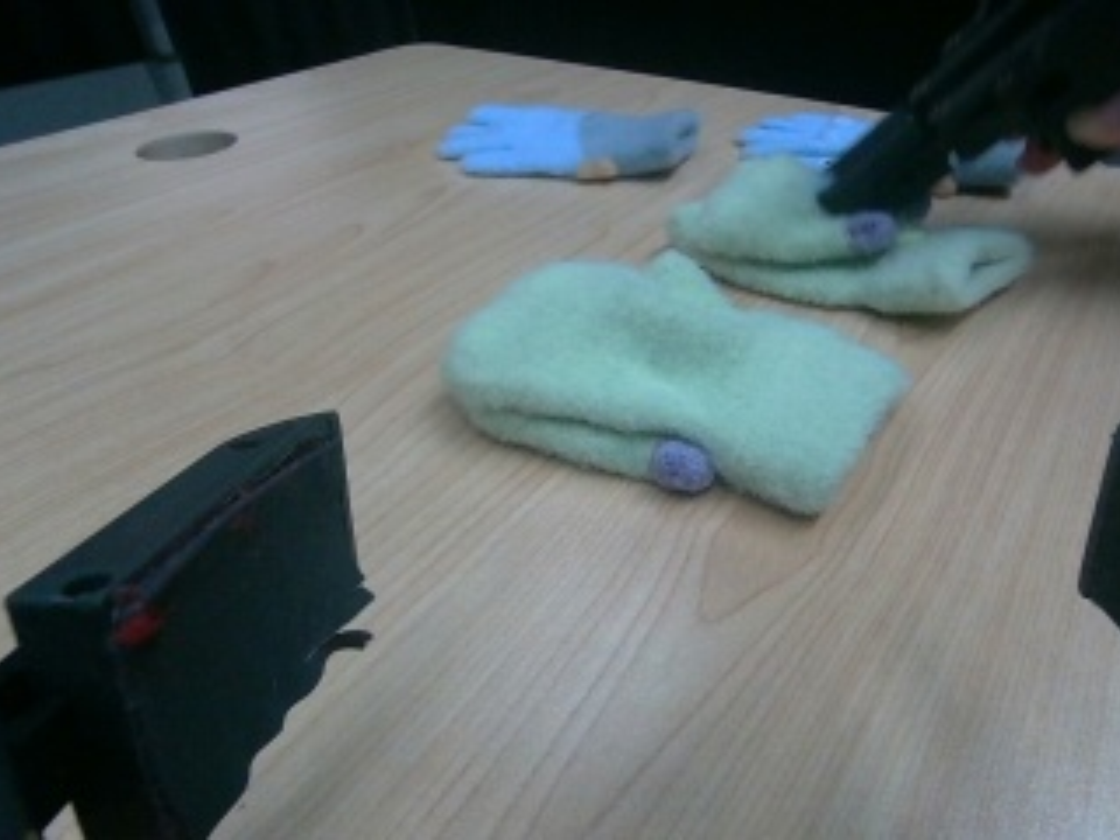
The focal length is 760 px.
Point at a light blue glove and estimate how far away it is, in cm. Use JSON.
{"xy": [516, 141], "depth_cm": 37.1}
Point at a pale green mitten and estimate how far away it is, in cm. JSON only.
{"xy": [677, 390], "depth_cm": 18.8}
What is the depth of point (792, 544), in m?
0.17
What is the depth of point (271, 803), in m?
0.13
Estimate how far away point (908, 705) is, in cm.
14.0
